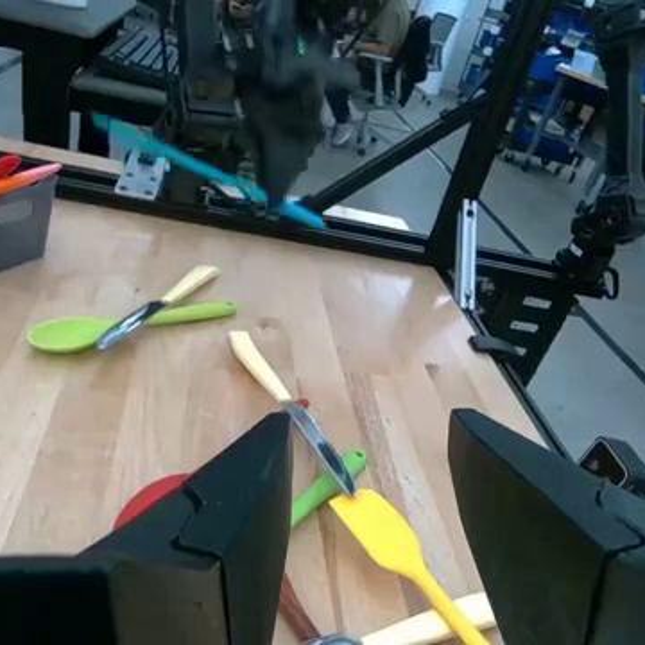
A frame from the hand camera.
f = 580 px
If a robot asked for the item further right, in the camera's view, chose wrongly, which did it take, the yellow spatula at (377,525) or the green spoon at (67,334)?
the green spoon
In the camera view, is neither 'the gripper is right of the green spoon at (67,334)' nor 'the green spoon at (67,334) is left of the gripper' false?
yes
